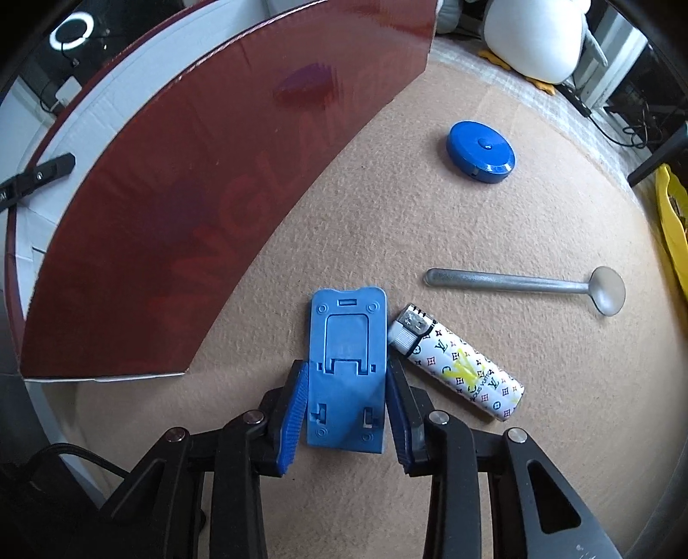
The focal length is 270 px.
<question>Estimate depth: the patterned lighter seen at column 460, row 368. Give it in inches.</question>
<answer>Its depth is about 4.5 inches.</answer>
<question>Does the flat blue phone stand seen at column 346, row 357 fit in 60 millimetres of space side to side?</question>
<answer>yes</answer>
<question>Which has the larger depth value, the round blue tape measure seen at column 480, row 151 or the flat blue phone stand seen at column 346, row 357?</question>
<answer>The round blue tape measure, it's more distant.</answer>
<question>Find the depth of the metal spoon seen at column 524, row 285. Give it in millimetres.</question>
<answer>Somewhere near 128 millimetres.</answer>
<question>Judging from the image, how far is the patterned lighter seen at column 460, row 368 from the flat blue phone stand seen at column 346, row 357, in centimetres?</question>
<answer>roughly 5.4 centimetres</answer>
